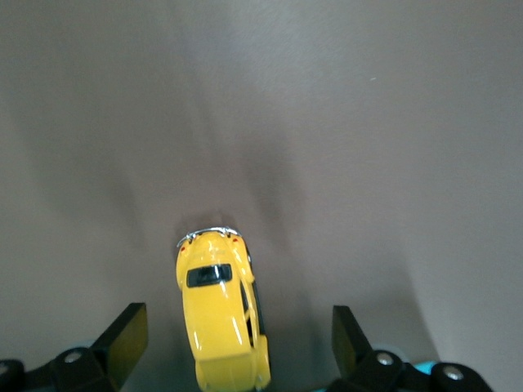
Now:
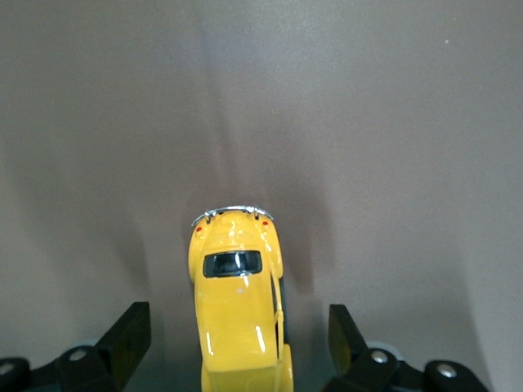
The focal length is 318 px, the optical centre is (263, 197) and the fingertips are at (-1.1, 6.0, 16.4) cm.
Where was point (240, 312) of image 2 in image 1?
[218, 313]
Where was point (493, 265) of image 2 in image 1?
[430, 257]
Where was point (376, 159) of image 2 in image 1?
[326, 176]
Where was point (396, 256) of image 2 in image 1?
[349, 255]
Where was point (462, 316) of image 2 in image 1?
[409, 301]
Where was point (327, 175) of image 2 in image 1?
[287, 192]
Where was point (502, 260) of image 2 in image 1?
[437, 253]
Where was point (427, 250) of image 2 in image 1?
[374, 249]
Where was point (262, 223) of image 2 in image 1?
[233, 240]
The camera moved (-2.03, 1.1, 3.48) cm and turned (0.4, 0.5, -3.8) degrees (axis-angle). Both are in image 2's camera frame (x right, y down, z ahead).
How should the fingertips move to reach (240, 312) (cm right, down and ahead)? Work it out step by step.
Same point in image 1: (218, 313)
Lens distortion: small
Without the rotation = (218, 313) rotated by (-0.4, -0.5, 3.8) degrees = (207, 312)
Disparity in x = 207 - 240 = -33 px
Pixels from centre = 207 - 263 = -56 px
Depth = (focal length · move right - pixels from centre · move ahead) / disparity = (318 · (-2.03) - (-56) · 3.48) / (-33) = (-645.54 - (-194.88)) / (-33) = -450.66 / (-33) = 13.7 cm
Right of the camera = (x - centre x) · depth / focal length = (240 - 263) · 13.7 / 318 = -1.0 cm
Down from the camera = (y - centre y) · depth / focal length = (312 - 197) · 13.7 / 318 = 5.0 cm
From the fingertips = (right, down, depth) - fingertips = (-1.0, 5.0, 13.7) - (-1.1, 6.0, 16.4) = (0.1, -1.0, -2.7) cm
Between the fingers? maybe
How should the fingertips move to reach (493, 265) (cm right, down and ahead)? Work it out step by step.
Same point in image 1: (430, 257)
Lens distortion: small
Without the rotation = (430, 257) rotated by (-0.4, -0.5, 3.8) degrees = (422, 270)
Disparity in x = 422 - 493 = -71 px
Pixels from centre = 422 - 263 = 159 px
Depth = (focal length · move right - pixels from centre · move ahead) / disparity = (318 · (-2.03) - 159 · 3.48) / (-71) = (-645.54 - 553.32) / (-71) = -1198.86 / (-71) = 16.9 cm
Right of the camera ≈ 12.4 cm
Down from the camera ≈ 3.7 cm
From the fingertips = (right, down, depth) - fingertips = (12.4, 3.7, 16.9) - (-1.1, 6.0, 16.4) = (13.5, -2.3, 0.5) cm
Between the fingers? no
